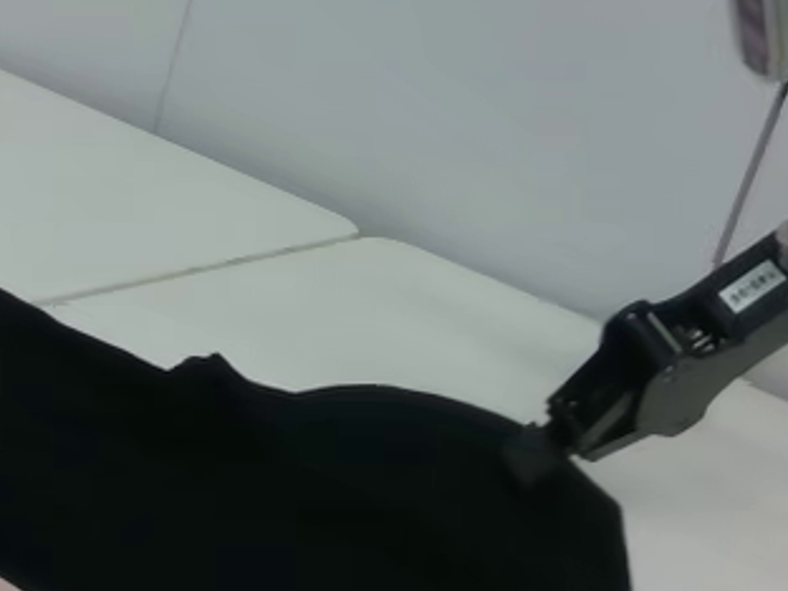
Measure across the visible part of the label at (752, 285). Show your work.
Real size: about 2.2 cm
Edge pixels: (727, 304), (779, 267)
Size in pixels = sqrt((779 - 727)^2 + (304 - 267)^2) = 64 px
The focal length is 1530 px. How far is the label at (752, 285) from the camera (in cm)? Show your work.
Distance from the camera = focal length * real size / size in pixels = 1530 * 2.2 / 64 = 52.6 cm
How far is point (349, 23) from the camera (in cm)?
96.6
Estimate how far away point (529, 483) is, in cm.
58.2
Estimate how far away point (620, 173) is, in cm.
89.4
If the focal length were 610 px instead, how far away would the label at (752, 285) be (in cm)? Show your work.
Distance from the camera = focal length * real size / size in pixels = 610 * 2.2 / 64 = 21.0 cm
